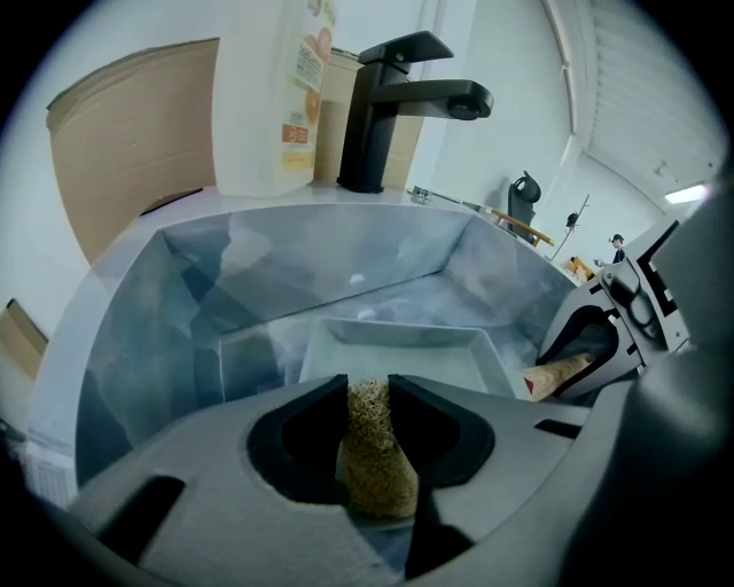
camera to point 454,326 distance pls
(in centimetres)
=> 23.9 cm
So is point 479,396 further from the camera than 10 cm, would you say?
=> no
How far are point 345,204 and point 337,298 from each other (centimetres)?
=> 12.2 cm
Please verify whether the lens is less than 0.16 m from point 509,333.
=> no
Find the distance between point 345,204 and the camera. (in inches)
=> 5.7 in
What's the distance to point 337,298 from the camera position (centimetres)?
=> 22.9 cm
